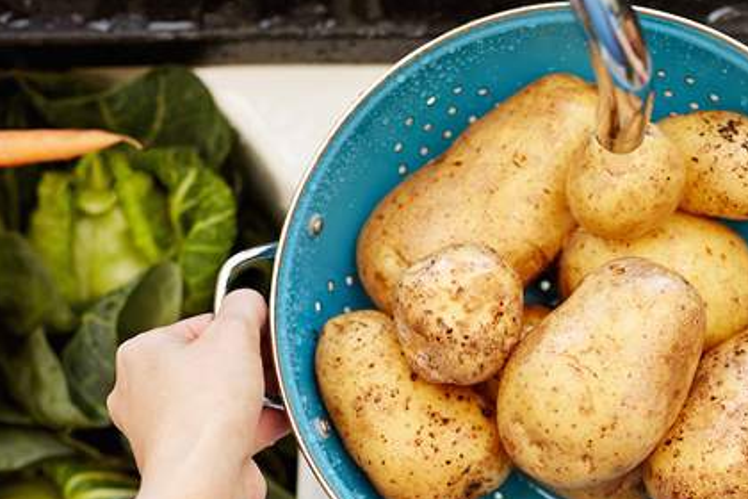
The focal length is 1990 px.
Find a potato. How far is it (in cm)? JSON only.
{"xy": [487, 189], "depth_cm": 83.6}
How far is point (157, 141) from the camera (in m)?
0.949
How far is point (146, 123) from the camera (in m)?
0.949
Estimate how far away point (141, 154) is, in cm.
93.9
